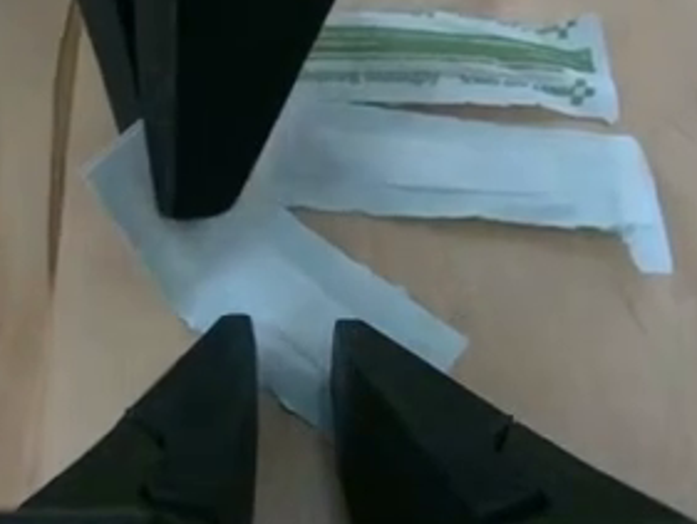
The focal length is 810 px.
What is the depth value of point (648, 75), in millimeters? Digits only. 147
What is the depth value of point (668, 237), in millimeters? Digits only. 129
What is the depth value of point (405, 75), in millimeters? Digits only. 144
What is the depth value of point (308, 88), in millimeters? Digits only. 141
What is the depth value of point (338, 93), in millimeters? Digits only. 141
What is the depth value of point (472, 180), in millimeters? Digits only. 132
